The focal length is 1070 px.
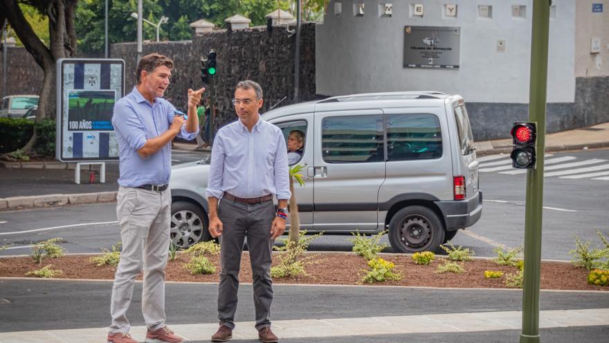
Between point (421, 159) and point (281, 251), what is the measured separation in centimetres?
264

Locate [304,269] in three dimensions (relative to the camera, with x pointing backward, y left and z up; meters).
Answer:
(-10.89, 0.00, -1.00)

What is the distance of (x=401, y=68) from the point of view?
32719 mm

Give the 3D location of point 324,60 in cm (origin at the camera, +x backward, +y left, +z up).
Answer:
(-3625, -69, 375)

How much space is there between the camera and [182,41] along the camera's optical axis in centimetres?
4853

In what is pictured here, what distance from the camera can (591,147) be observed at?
30.1 metres

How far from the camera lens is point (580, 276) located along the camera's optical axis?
10.9 metres

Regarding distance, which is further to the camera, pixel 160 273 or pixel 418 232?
pixel 418 232

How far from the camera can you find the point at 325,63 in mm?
36188

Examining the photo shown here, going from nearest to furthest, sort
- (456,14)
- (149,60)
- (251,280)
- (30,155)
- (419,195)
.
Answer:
1. (149,60)
2. (251,280)
3. (419,195)
4. (30,155)
5. (456,14)

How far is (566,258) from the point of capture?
12984mm

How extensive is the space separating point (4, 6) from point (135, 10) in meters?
44.5

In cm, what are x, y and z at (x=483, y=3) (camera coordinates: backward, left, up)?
(-3181, -531, 499)

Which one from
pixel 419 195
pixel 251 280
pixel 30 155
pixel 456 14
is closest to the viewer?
pixel 251 280

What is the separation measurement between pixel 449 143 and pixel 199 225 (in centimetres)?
324

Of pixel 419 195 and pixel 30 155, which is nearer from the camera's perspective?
pixel 419 195

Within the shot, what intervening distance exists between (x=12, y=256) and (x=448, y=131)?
525cm

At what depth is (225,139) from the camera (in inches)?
299

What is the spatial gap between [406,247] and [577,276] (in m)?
2.59

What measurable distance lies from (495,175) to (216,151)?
17.8 metres

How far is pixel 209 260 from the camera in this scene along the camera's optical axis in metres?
11.4

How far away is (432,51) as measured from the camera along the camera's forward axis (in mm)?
32062

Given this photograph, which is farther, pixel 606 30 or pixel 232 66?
pixel 232 66
